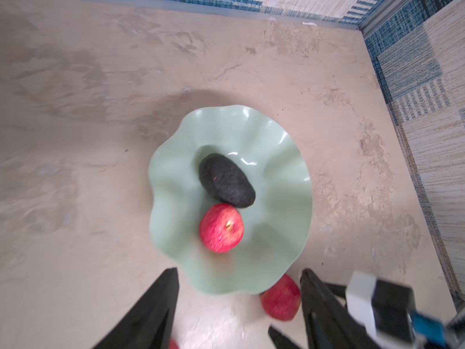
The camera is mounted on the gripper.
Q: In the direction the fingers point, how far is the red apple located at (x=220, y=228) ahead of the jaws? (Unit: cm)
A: ~12.1cm.
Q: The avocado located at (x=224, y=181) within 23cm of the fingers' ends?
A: Yes.
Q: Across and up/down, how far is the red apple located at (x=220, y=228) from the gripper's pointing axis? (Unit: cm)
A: 1.9cm left, 8.0cm down.
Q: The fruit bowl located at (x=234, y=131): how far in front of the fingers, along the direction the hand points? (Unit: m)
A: ~0.224m.
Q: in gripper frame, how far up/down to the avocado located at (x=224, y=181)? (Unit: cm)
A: 4.0cm down.
